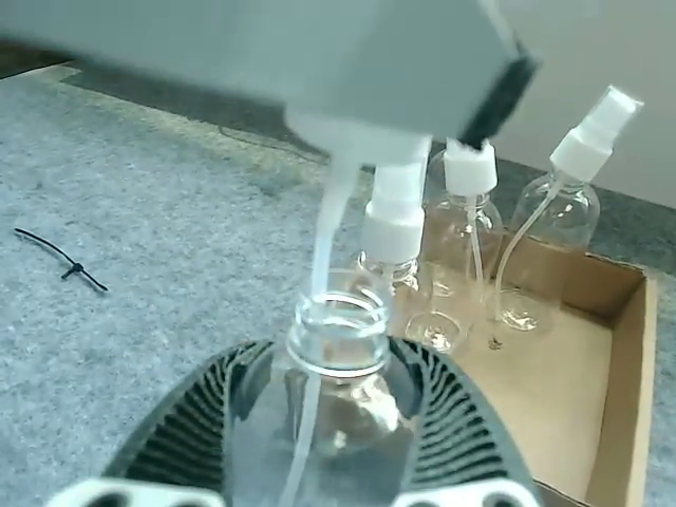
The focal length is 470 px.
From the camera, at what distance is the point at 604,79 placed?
1.263ft

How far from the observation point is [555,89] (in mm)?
408

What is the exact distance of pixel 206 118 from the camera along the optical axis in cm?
51.3

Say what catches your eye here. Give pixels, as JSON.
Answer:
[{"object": "clear bottle", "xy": [338, 334]}, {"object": "black cable tie", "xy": [77, 268]}]

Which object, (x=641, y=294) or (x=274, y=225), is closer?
(x=641, y=294)

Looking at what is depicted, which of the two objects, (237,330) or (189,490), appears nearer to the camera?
(189,490)

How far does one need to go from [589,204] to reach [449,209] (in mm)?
76

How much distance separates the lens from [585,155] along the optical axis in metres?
0.223

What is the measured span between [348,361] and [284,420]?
0.063 ft

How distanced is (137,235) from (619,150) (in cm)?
39.7

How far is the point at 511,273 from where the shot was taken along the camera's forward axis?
288mm

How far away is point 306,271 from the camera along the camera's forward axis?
1.077 feet

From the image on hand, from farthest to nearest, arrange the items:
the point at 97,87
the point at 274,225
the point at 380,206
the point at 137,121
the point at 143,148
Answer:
the point at 97,87 → the point at 137,121 → the point at 143,148 → the point at 274,225 → the point at 380,206

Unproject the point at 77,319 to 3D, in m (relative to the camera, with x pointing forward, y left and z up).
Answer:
(0.289, 0.164, -0.039)

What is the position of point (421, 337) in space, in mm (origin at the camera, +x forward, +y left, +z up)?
(284, -43, -50)

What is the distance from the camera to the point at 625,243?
14.46 inches

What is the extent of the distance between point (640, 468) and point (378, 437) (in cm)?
14.3

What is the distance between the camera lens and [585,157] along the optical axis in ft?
0.733
